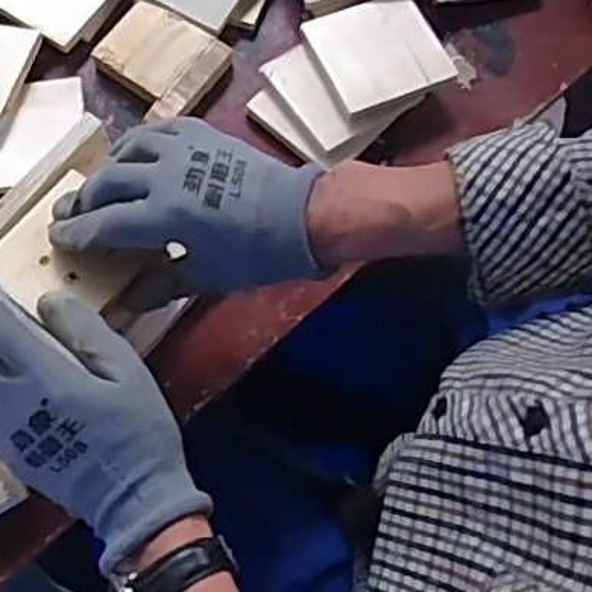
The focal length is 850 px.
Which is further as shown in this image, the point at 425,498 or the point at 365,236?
the point at 365,236

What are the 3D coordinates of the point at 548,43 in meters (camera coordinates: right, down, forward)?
(0.198, -0.201, 0.689)

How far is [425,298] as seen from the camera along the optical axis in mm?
766

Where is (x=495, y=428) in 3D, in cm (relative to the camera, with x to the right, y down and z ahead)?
(8.9, 6.0, 40.0)

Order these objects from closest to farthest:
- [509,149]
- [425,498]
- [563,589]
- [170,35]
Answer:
[563,589] < [425,498] < [509,149] < [170,35]

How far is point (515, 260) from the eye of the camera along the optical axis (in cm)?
48.3

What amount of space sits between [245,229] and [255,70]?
0.764 feet

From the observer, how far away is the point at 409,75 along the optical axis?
2.101 ft

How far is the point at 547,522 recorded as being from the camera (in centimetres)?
36.0

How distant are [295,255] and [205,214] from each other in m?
0.057

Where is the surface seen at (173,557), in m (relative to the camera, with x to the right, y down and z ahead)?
(-0.063, 0.133, 0.432)

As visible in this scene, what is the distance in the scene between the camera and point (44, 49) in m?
0.650

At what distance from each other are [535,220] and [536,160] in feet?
0.110

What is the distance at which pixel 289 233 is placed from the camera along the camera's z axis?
0.479m

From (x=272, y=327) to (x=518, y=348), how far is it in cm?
17.7

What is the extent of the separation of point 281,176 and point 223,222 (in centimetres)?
5.0

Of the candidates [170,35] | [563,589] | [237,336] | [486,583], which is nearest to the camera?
[563,589]

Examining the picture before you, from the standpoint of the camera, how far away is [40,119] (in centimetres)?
64.2

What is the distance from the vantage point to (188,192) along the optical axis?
470mm

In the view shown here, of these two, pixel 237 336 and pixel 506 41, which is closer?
pixel 237 336

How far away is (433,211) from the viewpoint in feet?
1.581

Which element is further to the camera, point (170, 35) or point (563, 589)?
point (170, 35)

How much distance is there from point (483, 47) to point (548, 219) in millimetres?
261
